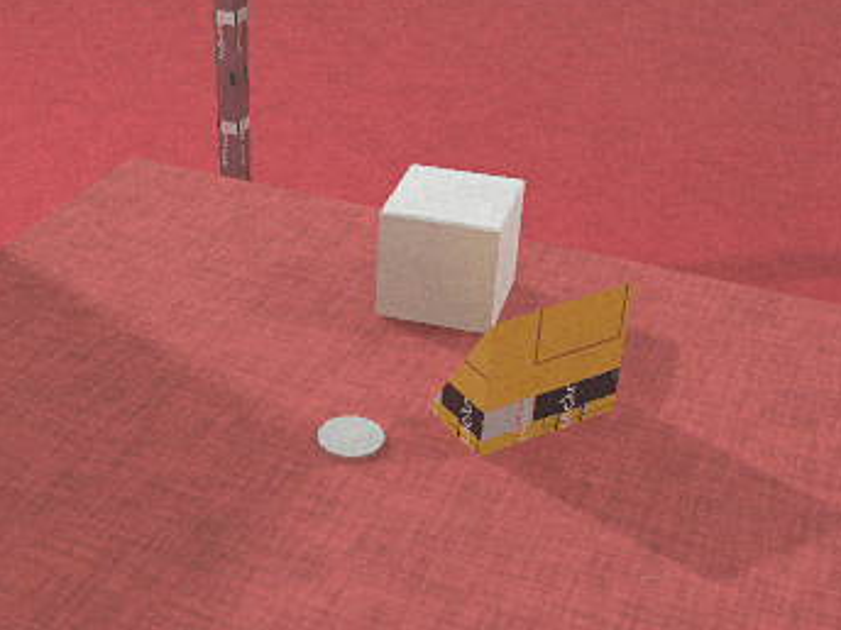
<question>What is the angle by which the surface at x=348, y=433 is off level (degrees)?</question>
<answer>about 0°</answer>
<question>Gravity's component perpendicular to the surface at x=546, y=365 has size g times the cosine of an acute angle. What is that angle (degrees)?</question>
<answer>about 90°</answer>
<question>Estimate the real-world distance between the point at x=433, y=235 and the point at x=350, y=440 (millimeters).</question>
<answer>about 90mm</answer>
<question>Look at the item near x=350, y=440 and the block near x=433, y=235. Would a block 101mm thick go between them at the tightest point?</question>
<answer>nope</answer>
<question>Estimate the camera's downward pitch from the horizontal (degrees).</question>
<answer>about 31°</answer>
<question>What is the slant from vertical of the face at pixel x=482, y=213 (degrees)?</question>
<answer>about 89°</answer>
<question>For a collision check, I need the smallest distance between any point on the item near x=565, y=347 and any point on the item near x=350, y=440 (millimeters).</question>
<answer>about 21mm</answer>
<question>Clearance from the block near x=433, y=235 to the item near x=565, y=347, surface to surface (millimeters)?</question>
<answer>about 27mm</answer>
